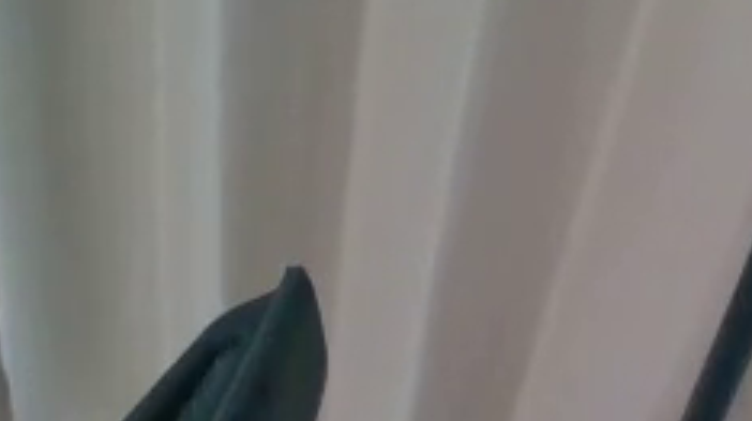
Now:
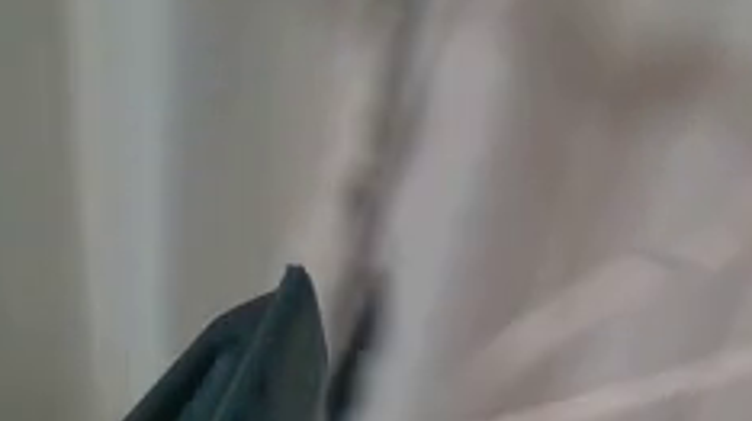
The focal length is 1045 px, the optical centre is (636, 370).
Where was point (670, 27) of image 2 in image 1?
out of view
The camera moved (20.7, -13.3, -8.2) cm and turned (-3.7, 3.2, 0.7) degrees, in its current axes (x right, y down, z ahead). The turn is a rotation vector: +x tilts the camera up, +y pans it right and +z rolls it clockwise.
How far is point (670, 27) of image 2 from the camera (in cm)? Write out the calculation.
Same point in image 1: out of view, so can't triangulate
Depth by eye ≈ 71.1 cm
